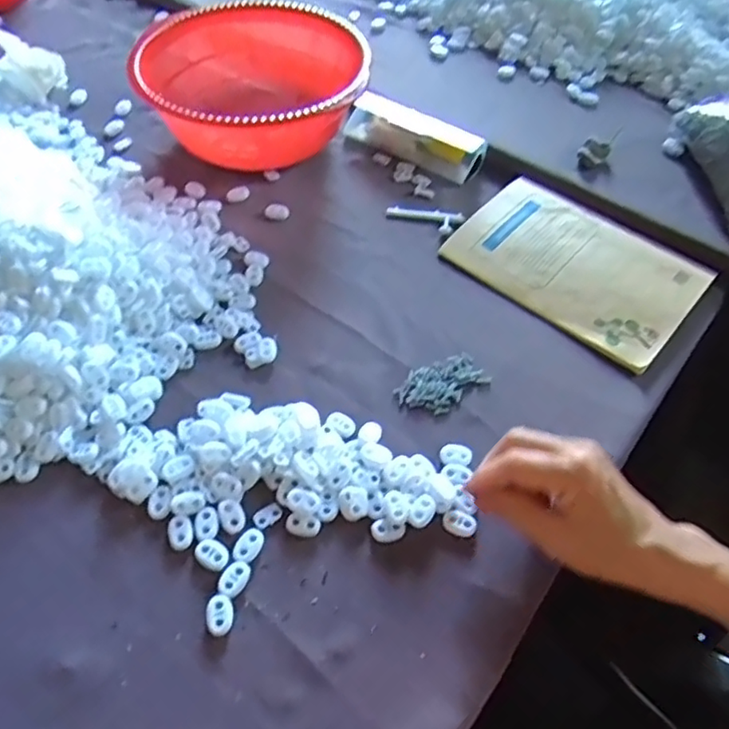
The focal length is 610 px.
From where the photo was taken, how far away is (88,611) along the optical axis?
14.71 inches

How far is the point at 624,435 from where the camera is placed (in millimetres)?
468

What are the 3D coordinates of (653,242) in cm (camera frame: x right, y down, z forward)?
(27.5, -11.6, 58.4)

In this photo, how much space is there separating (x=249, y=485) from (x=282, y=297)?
187 mm

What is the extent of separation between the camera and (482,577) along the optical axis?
1.290 feet

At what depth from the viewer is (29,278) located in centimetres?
47.9

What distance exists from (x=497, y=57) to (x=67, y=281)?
0.612 m

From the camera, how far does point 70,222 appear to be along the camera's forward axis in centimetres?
50.4

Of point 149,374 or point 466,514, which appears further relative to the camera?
point 149,374

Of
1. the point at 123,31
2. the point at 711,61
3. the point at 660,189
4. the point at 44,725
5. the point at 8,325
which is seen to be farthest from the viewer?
the point at 123,31

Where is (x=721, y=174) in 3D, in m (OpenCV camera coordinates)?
(0.353, -0.188, 0.607)

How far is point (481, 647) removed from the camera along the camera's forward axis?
0.367 m

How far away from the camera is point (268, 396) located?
18.76 inches

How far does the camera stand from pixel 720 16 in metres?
0.857

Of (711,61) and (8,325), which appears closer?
(8,325)

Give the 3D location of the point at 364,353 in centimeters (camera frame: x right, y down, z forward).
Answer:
(0.0, -0.9, 51.0)

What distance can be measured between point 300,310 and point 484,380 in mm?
168

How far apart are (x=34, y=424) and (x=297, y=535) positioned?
0.208 m

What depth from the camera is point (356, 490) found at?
1.376 ft

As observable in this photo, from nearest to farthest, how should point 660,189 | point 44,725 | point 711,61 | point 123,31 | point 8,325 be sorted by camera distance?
point 44,725 → point 8,325 → point 660,189 → point 711,61 → point 123,31

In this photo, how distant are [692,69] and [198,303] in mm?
659

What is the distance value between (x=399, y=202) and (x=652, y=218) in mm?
248

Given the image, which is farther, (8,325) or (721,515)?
(721,515)
